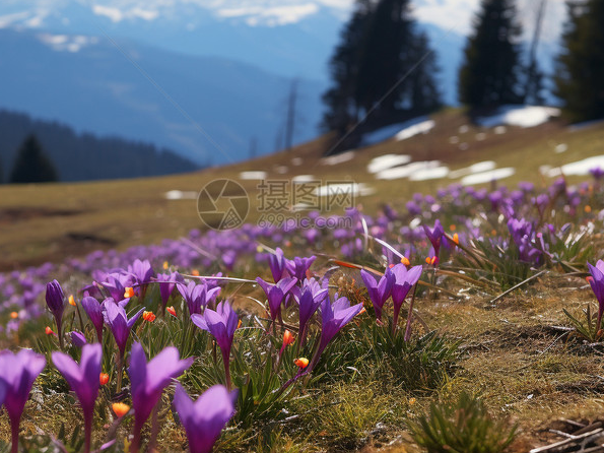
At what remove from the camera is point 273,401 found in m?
2.18

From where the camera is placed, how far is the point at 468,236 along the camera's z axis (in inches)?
168

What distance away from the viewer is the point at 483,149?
3819 cm

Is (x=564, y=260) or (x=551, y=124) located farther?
(x=551, y=124)

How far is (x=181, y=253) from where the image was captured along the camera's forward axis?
7324 mm

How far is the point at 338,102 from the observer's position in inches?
2418

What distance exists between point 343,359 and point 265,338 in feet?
1.26

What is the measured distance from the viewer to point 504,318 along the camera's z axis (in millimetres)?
3024

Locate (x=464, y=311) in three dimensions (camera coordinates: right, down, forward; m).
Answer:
(0.94, 0.49, 3.23)

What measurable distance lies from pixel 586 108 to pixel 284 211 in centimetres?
3339

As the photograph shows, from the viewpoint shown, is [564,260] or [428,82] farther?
[428,82]

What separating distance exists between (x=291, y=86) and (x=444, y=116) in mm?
28960

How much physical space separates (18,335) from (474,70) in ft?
181

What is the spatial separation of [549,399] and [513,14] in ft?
192

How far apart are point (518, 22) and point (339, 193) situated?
45620 millimetres

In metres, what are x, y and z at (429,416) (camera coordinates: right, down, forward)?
(0.45, 0.67, 1.99)

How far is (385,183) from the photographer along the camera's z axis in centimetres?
2861

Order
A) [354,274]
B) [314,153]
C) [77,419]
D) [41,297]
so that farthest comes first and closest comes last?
[314,153], [41,297], [354,274], [77,419]

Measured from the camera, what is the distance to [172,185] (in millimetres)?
40179

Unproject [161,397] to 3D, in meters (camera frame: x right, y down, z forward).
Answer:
(-0.59, 0.71, 2.28)

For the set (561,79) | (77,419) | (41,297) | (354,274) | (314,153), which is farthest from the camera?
(314,153)

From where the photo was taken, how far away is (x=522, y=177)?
22.1 m

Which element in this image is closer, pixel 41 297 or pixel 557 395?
pixel 557 395
